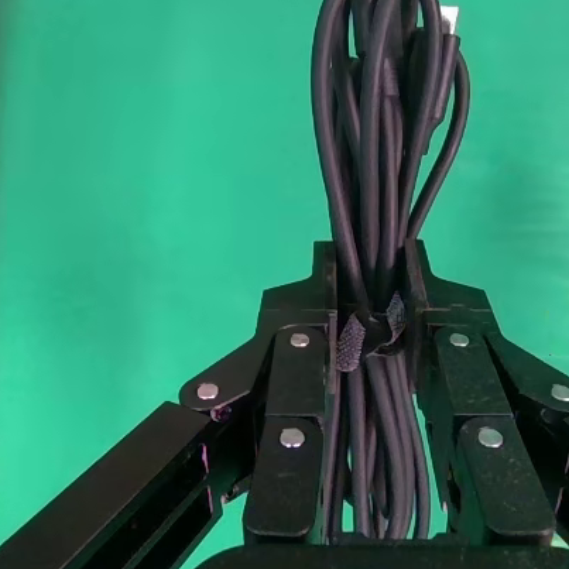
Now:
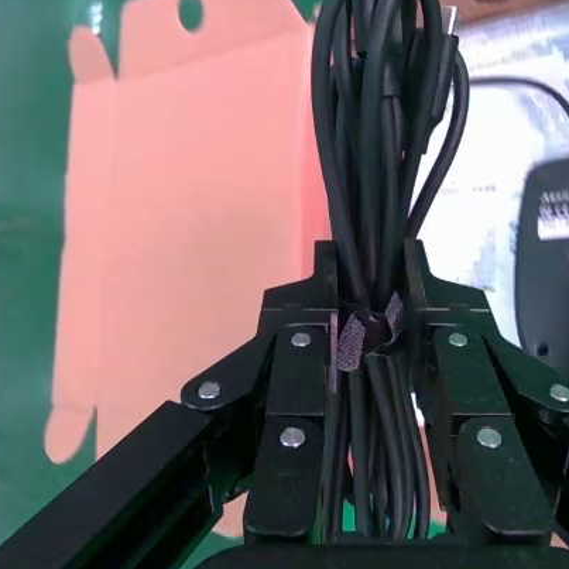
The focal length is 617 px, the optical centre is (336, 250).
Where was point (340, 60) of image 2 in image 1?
moved
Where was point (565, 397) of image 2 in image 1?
on the gripper
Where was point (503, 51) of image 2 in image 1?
out of view
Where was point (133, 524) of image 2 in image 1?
on the gripper
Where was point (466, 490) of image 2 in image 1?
on the gripper
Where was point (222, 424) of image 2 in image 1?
on the gripper
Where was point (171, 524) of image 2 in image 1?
on the gripper
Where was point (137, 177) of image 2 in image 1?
out of view
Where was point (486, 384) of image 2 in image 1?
on the gripper
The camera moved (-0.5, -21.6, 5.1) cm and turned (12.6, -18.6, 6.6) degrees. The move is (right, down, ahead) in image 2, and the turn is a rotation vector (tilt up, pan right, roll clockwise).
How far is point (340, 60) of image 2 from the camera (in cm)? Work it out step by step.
Same point in image 1: it moved, so can't triangulate
Estimated depth ≈ 15.0 cm
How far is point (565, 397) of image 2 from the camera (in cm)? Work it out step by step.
Same point in image 1: it moves with the camera, so can't triangulate
Estimated depth ≈ 10.8 cm
